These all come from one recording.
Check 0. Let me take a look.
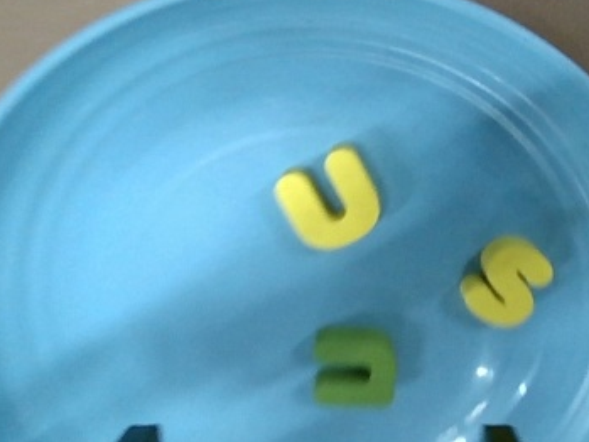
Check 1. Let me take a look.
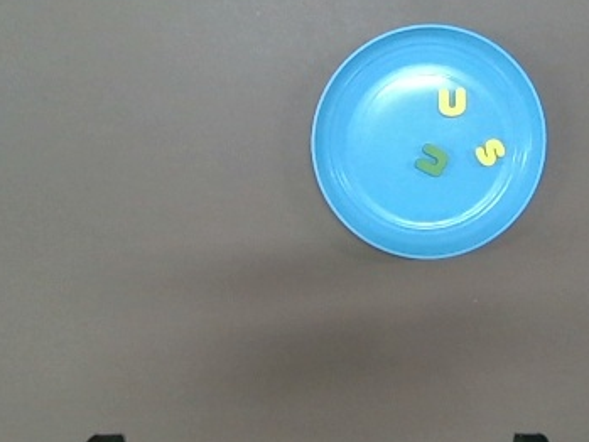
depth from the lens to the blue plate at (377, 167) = 56.4 centimeters.
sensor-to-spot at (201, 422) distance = 63.3 centimeters.
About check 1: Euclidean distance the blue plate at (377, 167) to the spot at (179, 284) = 20.8 centimeters.
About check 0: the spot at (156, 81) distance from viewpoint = 16.0 centimeters.
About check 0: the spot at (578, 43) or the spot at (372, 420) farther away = The spot at (372, 420).
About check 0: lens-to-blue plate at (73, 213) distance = 17.6 centimeters.
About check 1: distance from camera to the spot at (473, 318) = 58.9 centimeters.
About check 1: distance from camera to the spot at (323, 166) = 55.6 centimeters.
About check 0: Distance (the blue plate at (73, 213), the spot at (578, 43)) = 13.8 centimeters.
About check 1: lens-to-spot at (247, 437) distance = 63.1 centimeters.
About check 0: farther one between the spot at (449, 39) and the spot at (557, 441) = The spot at (557, 441).
